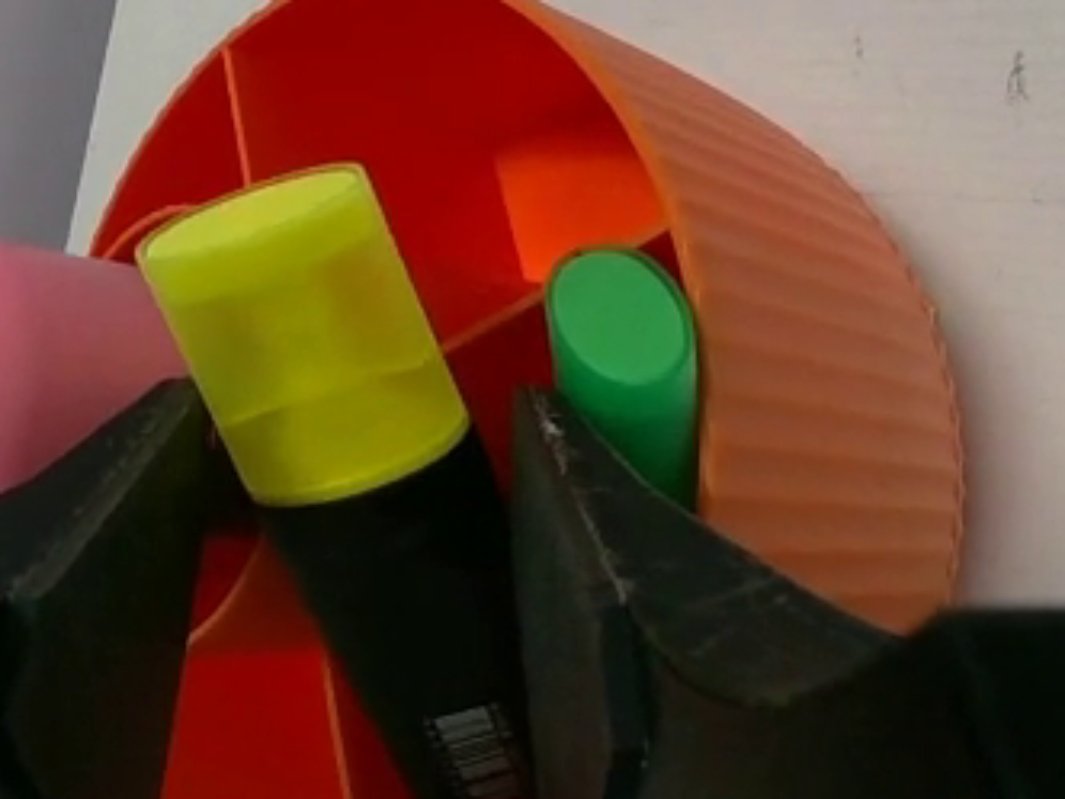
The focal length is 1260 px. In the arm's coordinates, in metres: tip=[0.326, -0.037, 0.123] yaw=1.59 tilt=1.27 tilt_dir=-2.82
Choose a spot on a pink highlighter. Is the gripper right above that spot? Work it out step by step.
Pink highlighter: at (20, 344)
Going straight down, the gripper lands at: (353, 410)
Gap right in the picture ≈ -0.023 m
Gap up in the picture ≈ 0.006 m
Picture right, in the arm's axes = (cos(yaw), sin(yaw)) = (cos(1.59), sin(1.59)) = (-0.019, 1.000)
Picture up, in the arm's axes = (-sin(yaw), cos(yaw)) = (-1.000, -0.019)
Move = gap right × picture right + gap up × picture up = -0.023 × (-0.019, 1.000) + 0.006 × (-1.000, -0.019) = (-0.006, -0.023) m
Target = tip + move = (0.326, -0.037) + (-0.006, -0.023) = (0.320, -0.060) m
Distance to move = √((-0.006)² + (-0.023)²) = 0.024 m
Lined up (within 0.02 m)? 0.024 ≥ 0.02, so no
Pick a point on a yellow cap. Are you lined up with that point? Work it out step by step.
Yellow cap: at (283, 290)
Going straight down, the gripper lands at: (353, 410)
Gap right in the picture ≈ 0.011 m (as if seen from straight overhead; perspective puts the point's pixel left of the landing spot)
Gap up in the picture ≈ 0.009 m
Picture right, in the arm's axes = (cos(yaw), sin(yaw)) = (cos(1.59), sin(1.59)) = (-0.019, 1.000)
Picture up, in the arm's axes = (-sin(yaw), cos(yaw)) = (-1.000, -0.019)
Move = gap right × picture right + gap up × picture up = 0.011 × (-0.019, 1.000) + 0.009 × (-1.000, -0.019) = (-0.009, 0.011) m
Target = tip + move = (0.326, -0.037) + (-0.009, 0.011) = (0.317, -0.026) m
Distance to move = √((-0.009)² + 0.011²) = 0.014 m
Lined up (within 0.02 m)? 0.014 < 0.02, so yes
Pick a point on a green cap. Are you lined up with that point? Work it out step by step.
Green cap: at (620, 312)
Going straight down, the gripper lands at: (353, 410)
Gap right in the picture ≈ 0.027 m
Gap up in the picture ≈ 0.010 m
Picture right, in the arm's axes = (cos(yaw), sin(yaw)) = (cos(1.59), sin(1.59)) = (-0.019, 1.000)
Picture up, in the arm's axes = (-sin(yaw), cos(yaw)) = (-1.000, -0.019)
Move = gap right × picture right + gap up × picture up = 0.027 × (-0.019, 1.000) + 0.010 × (-1.000, -0.019) = (-0.011, 0.027) m
Target = tip + move = (0.326, -0.037) + (-0.011, 0.027) = (0.315, -0.010) m
Distance to move = √((-0.011)² + 0.027²) = 0.029 m
Lined up (within 0.02 m)? 0.029 ≥ 0.02, so no
